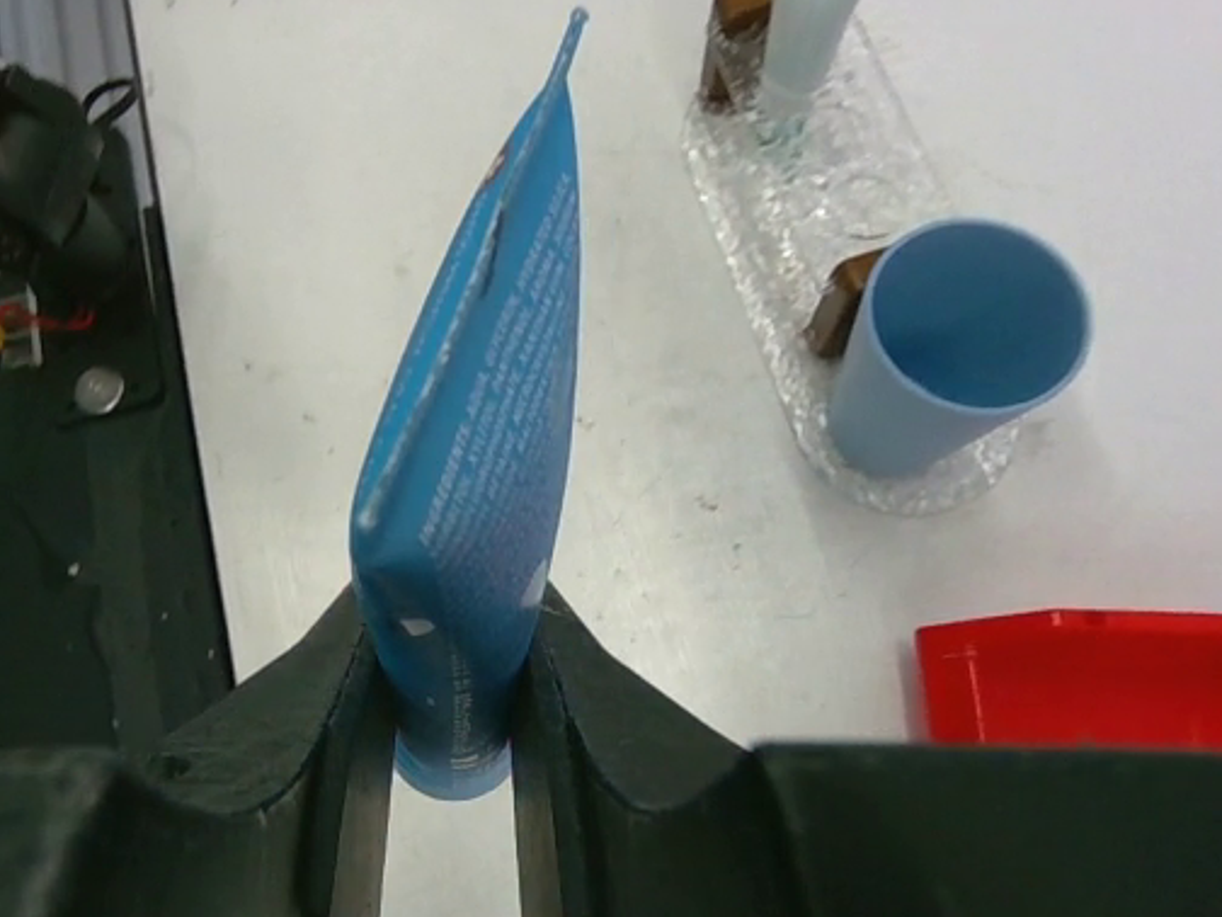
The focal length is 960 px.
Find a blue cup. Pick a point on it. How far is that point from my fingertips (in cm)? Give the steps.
Where the fingertips would meet: pixel (451, 597), depth ≈ 14.9 cm
Blue cup: pixel (973, 316), depth ≈ 43.6 cm
Forward = object depth - fingertip depth = 43.6 - 14.9 = 28.7 cm
Right of the fingertips ≈ 23.5 cm
Down from the fingertips ≈ -9.3 cm
Straight-line distance = sqrt(forward^2 + right^2 + down^2) = sqrt(28.7^2 + 23.5^2 + (-9.3)^2) = 38.2 cm
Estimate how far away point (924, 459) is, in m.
0.449
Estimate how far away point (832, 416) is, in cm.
48.3
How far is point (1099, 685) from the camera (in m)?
0.447
